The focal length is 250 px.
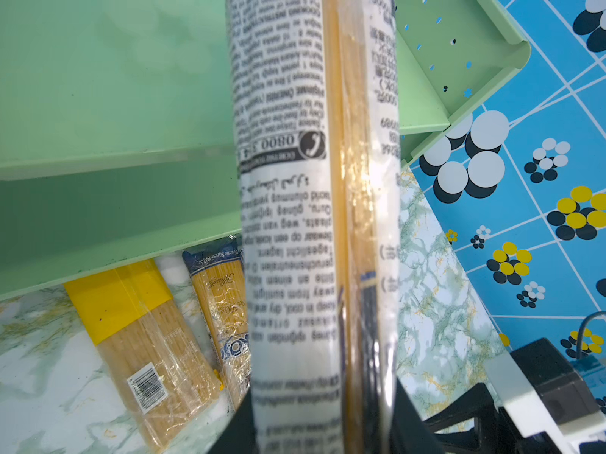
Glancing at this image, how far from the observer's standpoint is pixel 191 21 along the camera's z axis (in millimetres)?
168

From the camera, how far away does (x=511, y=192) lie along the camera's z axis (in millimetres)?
508

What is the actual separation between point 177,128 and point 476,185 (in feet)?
2.114

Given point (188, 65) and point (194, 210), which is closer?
point (188, 65)

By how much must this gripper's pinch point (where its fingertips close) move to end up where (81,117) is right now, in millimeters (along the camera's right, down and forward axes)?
(-109, -92, 27)

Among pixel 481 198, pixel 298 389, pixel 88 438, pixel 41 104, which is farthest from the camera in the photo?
pixel 481 198

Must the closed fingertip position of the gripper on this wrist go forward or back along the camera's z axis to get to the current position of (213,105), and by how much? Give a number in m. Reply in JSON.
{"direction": "forward", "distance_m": 0.055}

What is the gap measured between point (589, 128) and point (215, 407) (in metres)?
0.703

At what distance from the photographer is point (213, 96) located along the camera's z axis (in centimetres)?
15.4

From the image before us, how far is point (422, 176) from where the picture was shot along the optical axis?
68.0 centimetres

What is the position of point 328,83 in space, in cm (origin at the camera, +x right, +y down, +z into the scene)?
(0.6, -3.3, 6.0)

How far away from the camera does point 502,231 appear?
1.780ft

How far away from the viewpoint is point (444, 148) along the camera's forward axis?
61.2 centimetres

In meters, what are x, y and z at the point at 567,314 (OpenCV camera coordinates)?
(0.535, 0.168, 0.479)

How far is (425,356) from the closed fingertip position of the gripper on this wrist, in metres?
0.464

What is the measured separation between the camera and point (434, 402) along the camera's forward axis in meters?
0.439

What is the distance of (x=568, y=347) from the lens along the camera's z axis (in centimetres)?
49.1

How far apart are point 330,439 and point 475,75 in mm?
308

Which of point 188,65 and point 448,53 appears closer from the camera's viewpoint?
point 188,65

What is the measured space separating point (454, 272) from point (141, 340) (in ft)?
1.937

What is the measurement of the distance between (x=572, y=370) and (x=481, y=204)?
0.525m

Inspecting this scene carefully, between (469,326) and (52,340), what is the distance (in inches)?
26.31

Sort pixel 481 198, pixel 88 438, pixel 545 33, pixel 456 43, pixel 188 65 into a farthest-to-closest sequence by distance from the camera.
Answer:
pixel 481 198
pixel 545 33
pixel 88 438
pixel 456 43
pixel 188 65

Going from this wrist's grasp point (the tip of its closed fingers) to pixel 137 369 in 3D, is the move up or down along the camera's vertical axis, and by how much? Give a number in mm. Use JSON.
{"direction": "down", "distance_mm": 95}

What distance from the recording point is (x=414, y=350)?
18.13 inches

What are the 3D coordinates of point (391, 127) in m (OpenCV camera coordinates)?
(0.024, -0.025, 0.065)

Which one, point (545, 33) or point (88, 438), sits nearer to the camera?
point (88, 438)
